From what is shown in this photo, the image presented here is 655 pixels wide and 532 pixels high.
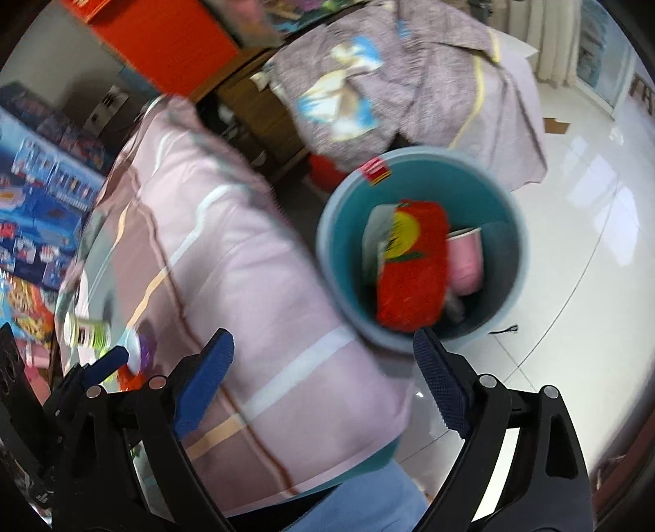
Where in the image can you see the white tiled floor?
[581, 228]

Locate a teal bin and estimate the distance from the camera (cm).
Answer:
(483, 192), 25.0 cm

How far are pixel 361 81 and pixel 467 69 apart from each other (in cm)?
17.1

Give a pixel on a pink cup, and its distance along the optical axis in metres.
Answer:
(465,262), 0.302 metres

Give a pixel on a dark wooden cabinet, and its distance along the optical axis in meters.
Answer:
(261, 118), 0.542 meters

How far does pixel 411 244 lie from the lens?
297mm

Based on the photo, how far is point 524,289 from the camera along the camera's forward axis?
1.699ft

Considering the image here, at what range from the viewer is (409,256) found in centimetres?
29.2

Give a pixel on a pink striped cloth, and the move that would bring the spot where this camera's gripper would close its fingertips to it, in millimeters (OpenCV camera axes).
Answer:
(229, 253), offset (-86, -45, 86)

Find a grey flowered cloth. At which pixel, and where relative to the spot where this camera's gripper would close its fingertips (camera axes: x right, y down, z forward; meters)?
(393, 78), offset (0.085, -0.267, 0.113)

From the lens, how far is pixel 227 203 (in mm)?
237

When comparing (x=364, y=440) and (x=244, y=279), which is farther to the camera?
(x=244, y=279)

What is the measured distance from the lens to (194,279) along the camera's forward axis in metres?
0.247

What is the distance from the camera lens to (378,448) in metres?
0.142

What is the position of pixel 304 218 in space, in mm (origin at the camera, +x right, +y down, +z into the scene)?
(-62, -148, 826)

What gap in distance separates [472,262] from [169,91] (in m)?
0.692

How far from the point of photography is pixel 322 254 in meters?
0.273

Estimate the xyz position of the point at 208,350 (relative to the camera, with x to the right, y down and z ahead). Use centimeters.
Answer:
(-4.6, 3.5, 8.9)

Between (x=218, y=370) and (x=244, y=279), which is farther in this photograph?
(x=244, y=279)

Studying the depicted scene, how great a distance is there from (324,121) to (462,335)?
1.005 feet

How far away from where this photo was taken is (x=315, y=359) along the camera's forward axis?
0.176 meters

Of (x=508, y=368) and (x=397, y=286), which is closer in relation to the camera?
(x=397, y=286)

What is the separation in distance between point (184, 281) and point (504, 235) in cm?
37.1
